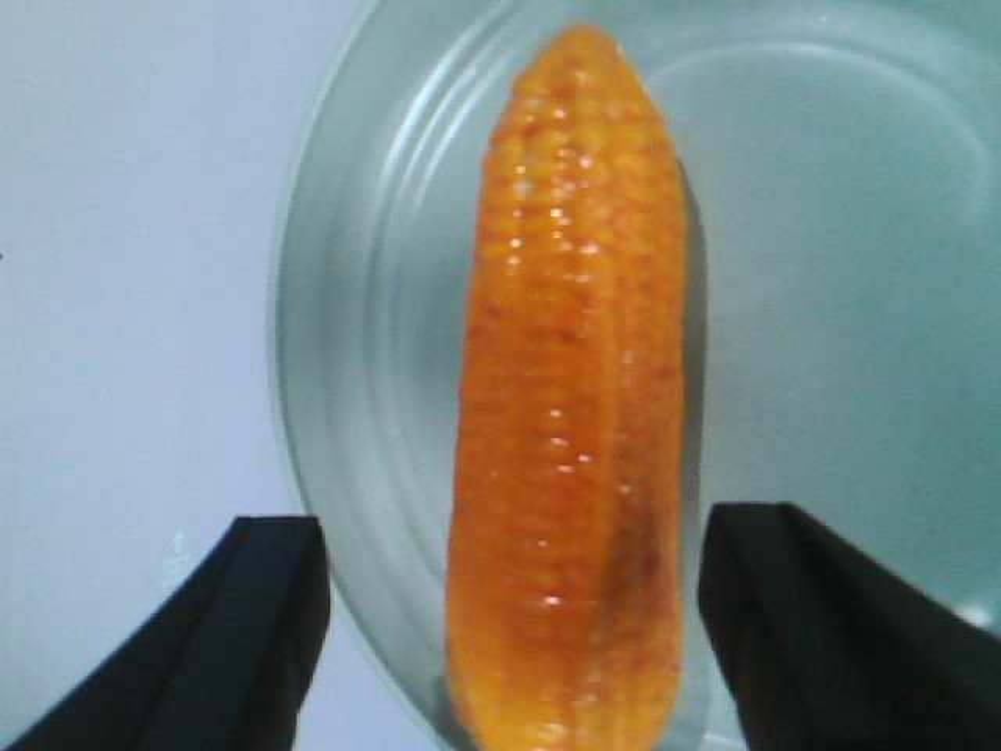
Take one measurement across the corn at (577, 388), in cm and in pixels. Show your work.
Actual size ~ 4.0 cm
Endpoints: (461, 387), (682, 390)
Apparent size = sqrt((682 - 461)**2 + (390 - 387)**2) = 221 px
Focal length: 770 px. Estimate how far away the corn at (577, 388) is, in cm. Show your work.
Distance = focal length * actual size / apparent size = 770 * 4.0 / 221 = 13.9 cm
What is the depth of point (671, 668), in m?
0.136
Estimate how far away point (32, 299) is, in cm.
27.5
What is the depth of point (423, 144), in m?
0.178
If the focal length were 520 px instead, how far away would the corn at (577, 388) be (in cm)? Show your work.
Distance = focal length * actual size / apparent size = 520 * 4.0 / 221 = 9.4 cm
